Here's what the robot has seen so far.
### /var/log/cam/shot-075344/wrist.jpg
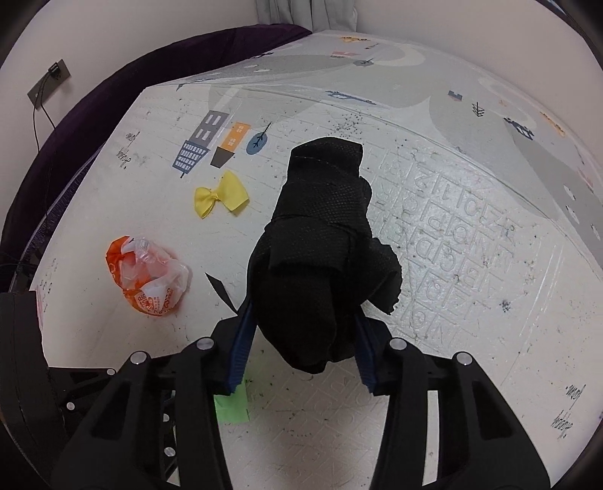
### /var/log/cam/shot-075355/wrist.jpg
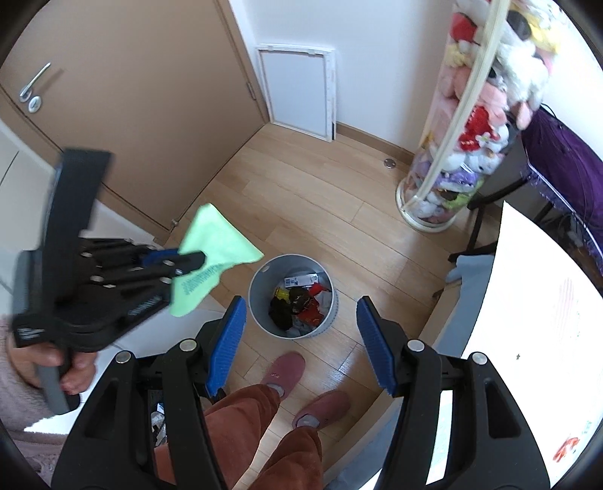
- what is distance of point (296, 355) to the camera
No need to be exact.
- Depth: 75 cm.
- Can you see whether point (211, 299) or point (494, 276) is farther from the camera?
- Farther: point (211, 299)
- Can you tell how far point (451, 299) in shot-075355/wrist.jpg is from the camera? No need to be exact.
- Close to 52 cm.
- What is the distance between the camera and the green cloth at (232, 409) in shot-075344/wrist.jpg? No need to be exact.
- The green cloth at (232, 409) in shot-075344/wrist.jpg sits about 15 cm away.
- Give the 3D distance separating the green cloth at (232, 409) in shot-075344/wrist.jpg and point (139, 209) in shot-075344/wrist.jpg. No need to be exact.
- Around 28 cm.
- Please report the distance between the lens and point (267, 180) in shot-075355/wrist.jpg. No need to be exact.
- Depth: 104 cm.
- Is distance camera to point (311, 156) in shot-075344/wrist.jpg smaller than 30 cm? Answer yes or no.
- Yes
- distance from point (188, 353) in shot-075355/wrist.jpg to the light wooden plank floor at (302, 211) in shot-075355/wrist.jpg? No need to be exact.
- roughly 90 cm
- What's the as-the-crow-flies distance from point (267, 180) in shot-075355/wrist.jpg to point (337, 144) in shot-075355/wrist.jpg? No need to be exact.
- That's roughly 39 cm.
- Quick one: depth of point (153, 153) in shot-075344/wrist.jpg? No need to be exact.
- About 33 cm from the camera.
